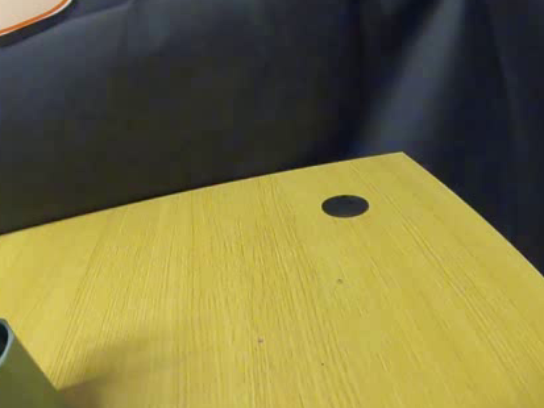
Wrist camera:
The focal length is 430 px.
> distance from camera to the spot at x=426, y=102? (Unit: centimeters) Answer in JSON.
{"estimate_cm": 62.4}
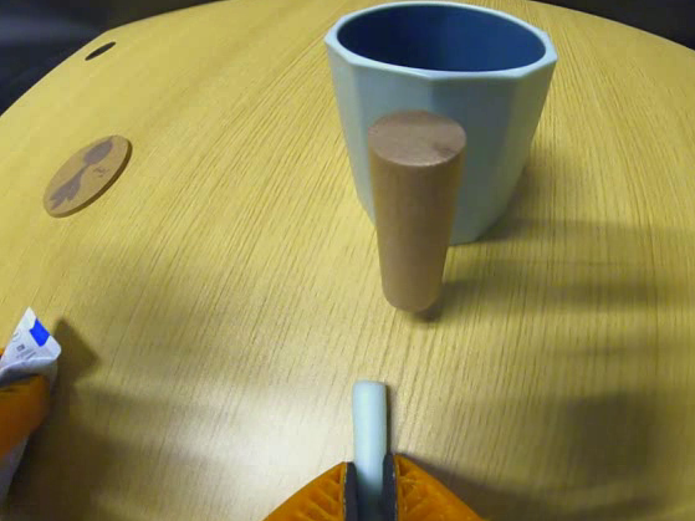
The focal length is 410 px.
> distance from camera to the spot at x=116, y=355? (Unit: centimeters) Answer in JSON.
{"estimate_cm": 17.6}
